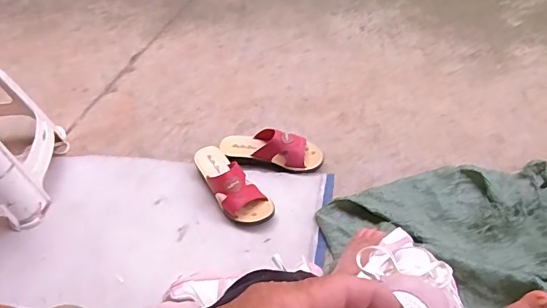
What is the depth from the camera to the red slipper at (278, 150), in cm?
101.1
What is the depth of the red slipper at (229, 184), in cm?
96.5
